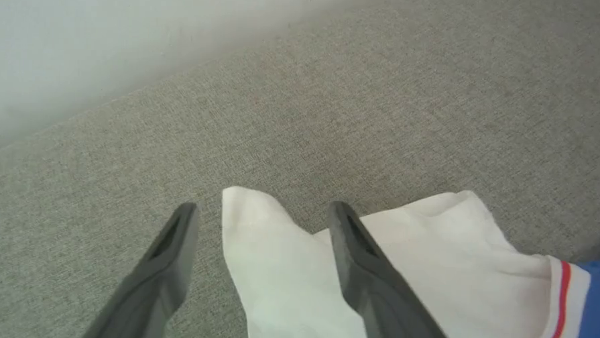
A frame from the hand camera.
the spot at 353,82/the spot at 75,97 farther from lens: The spot at 75,97
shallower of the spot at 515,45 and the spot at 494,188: The spot at 494,188
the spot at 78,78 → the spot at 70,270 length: 21 centimeters
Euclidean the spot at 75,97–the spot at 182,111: 17 centimeters
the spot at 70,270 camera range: 16 centimeters
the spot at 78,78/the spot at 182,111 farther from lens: The spot at 78,78
